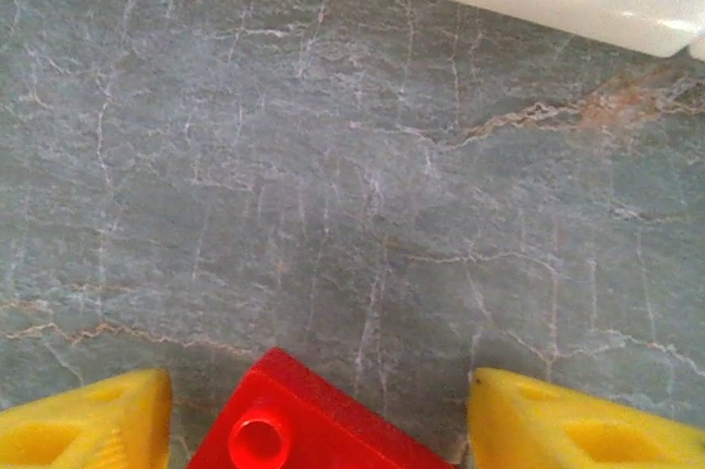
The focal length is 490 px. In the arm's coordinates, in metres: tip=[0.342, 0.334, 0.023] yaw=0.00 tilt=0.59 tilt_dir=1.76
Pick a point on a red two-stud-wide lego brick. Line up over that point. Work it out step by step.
Red two-stud-wide lego brick: pixel (293, 448)
Going straight down, the gripper lands at: (321, 393)
Gap right in the picture ≈ -0.002 m
Gap up in the picture ≈ -0.004 m
Picture right, in the arm's axes = (cos(yaw), sin(yaw)) = (cos(0.00), sin(0.00)) = (1.000, 0.000)
Picture up, in the arm's axes = (-sin(yaw), cos(yaw)) = (0.000, 1.000)
Move = gap right * picture right + gap up * picture up = -0.002 * (1.000, 0.000) + (-0.004) * (0.000, 1.000) = (-0.002, -0.004) m
Goal = tip + move = (0.342, 0.334) + (-0.002, -0.004) = (0.340, 0.330) m
Distance to move = sqrt((-0.002)^2 + (-0.004)^2) = 0.004 m
Lined up to begin with (within 0.02 m)? 0.004 < 0.02, so yes
